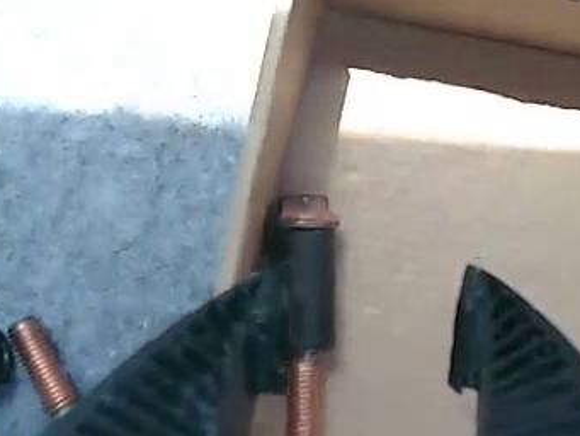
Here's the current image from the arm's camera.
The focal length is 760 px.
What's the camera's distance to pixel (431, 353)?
roughly 0.231 m
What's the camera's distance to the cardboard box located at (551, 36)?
roughly 0.218 m
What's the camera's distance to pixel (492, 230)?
roughly 0.231 m
